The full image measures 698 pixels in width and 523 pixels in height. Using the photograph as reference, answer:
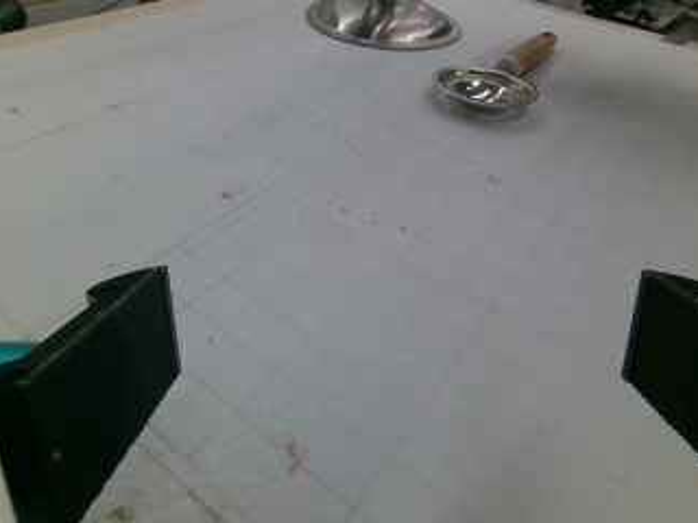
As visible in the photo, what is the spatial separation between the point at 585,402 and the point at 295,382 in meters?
0.104

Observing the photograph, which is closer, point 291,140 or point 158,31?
point 291,140

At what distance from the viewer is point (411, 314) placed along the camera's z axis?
19.1cm

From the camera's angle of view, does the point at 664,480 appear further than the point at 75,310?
No

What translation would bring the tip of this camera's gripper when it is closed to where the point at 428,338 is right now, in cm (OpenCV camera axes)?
(2.0, 2.2, 6.9)

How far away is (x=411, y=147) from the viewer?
0.946ft

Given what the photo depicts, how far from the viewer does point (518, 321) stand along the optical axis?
19.3 cm

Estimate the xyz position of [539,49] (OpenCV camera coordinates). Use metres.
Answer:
(0.160, -0.179, 0.394)

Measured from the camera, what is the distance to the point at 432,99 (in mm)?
341

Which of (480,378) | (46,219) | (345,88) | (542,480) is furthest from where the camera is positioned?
(345,88)

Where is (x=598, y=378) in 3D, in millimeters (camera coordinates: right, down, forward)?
(94, 44, 176)

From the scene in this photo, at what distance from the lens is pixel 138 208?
22.4cm

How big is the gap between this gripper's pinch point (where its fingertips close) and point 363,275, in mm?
91

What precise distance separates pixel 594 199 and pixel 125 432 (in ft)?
0.865

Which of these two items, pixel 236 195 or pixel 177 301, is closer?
pixel 177 301

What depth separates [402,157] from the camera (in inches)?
10.93

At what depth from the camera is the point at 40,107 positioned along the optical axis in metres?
0.283

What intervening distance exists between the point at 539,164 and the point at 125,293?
265 mm

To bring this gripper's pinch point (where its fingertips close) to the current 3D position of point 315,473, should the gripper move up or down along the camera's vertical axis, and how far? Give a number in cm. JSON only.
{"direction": "down", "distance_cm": 5.6}

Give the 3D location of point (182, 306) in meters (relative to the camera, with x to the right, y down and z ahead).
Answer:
(-0.065, 0.017, 0.184)

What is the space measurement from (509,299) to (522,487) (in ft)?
0.262

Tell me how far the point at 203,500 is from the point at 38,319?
9.5 cm

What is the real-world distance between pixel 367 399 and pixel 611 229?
0.552ft

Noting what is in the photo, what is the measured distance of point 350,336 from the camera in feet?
0.590

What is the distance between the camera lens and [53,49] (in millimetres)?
346

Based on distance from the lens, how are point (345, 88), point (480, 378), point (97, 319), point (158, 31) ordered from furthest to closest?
point (158, 31) → point (345, 88) → point (480, 378) → point (97, 319)

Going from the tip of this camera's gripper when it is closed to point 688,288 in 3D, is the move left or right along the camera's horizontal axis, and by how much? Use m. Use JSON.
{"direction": "right", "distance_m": 0.046}
